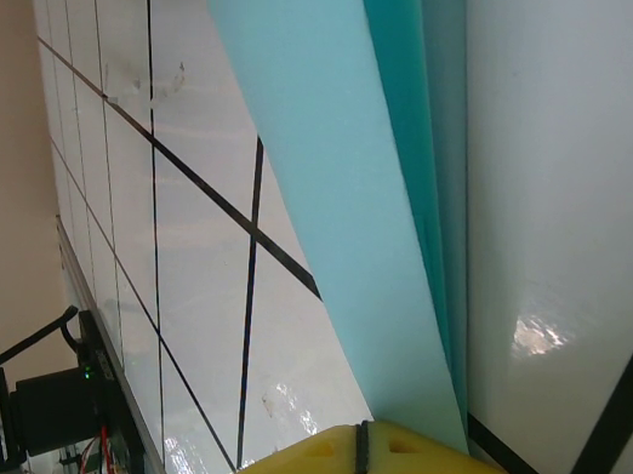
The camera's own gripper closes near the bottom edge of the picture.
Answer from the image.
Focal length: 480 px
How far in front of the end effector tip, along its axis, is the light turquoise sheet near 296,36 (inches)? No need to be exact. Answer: Looks like 1 inch.
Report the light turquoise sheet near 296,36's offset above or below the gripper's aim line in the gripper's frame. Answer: You'd move 2.9 inches up.
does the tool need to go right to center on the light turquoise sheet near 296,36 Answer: No.
